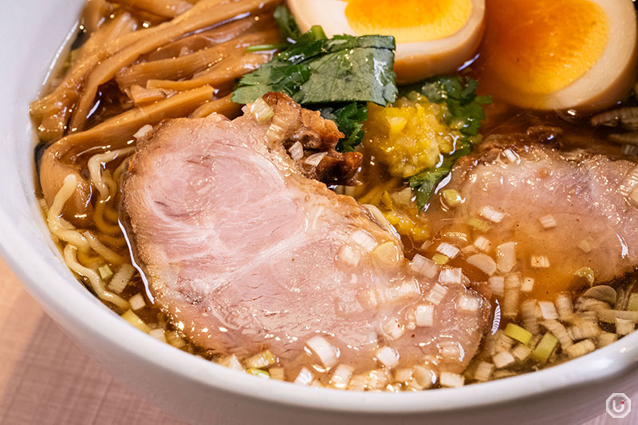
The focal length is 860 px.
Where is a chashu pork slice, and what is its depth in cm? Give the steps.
Location: (281, 249)
Edges: (131, 167), (473, 355)
Apparent size = sqrt((473 - 131)**2 + (355 - 167)**2) = 390 px
Real size ~ 9.4 cm
Distance = focal length * real size / apparent size = 860 * 9.4 / 390 = 20.7 cm
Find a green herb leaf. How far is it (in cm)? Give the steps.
Location: (327, 71)
Edges: (239, 82), (392, 64)
Apparent size = sqrt((392 - 239)**2 + (82 - 64)**2) = 154 px
Real size ~ 4.3 cm
Distance = focal length * real size / apparent size = 860 * 4.3 / 154 = 24.0 cm
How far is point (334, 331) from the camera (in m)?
0.200
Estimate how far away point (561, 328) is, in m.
0.205
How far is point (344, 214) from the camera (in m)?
0.212
